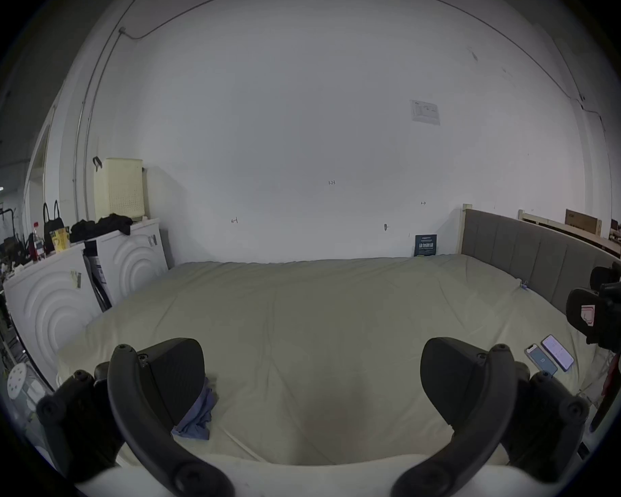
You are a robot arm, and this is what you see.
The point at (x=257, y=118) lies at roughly 102 cm from the camera.
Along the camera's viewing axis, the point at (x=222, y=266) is 112 cm out.
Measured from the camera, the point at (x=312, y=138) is 105 cm away.
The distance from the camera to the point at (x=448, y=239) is 117 cm.
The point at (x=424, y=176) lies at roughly 107 cm from the camera.
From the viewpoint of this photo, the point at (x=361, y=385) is 36 cm away.
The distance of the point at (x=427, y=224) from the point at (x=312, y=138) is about 94 cm.
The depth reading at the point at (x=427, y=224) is 115 cm.
